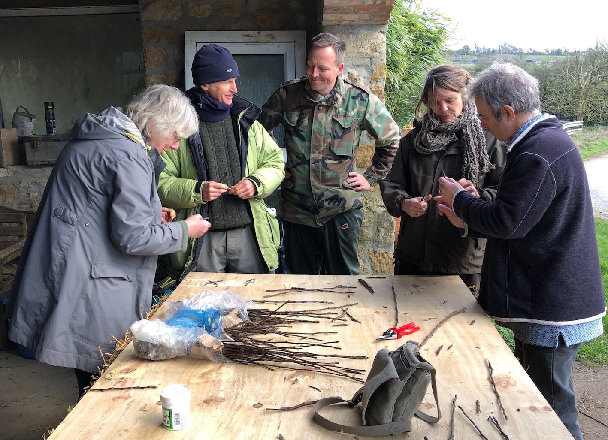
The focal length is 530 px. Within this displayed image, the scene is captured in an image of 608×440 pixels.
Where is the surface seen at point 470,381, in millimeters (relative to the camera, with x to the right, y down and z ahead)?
(531, 517, 1699)

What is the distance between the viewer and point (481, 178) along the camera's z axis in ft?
9.07

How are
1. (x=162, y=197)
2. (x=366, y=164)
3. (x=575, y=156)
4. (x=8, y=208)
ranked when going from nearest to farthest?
1. (x=575, y=156)
2. (x=162, y=197)
3. (x=366, y=164)
4. (x=8, y=208)

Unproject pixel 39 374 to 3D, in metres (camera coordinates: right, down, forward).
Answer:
(-2.01, 1.17, 4.04)

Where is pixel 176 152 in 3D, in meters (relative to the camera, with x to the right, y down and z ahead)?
(-0.78, -0.41, 3.26)

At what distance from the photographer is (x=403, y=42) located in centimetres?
725

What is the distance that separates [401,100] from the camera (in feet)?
24.3

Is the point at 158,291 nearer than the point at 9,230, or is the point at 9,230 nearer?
the point at 158,291

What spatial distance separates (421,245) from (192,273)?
1.23 metres

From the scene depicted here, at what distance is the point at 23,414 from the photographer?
3.53m

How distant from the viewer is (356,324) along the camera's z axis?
7.00ft

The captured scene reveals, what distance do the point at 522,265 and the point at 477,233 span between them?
422 mm

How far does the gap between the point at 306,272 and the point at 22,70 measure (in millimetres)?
4635

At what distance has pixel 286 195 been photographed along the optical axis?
3.79 m

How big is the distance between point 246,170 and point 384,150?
3.55ft

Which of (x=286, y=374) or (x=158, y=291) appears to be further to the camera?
(x=158, y=291)

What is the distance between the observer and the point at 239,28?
5.14m

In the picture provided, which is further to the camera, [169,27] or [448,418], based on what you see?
[169,27]

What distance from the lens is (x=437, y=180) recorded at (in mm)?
2869

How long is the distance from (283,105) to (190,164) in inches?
34.0

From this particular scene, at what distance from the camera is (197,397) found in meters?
1.61

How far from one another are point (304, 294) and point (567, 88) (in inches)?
213

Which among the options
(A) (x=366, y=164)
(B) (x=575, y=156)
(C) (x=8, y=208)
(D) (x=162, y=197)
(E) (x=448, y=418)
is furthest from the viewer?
(C) (x=8, y=208)
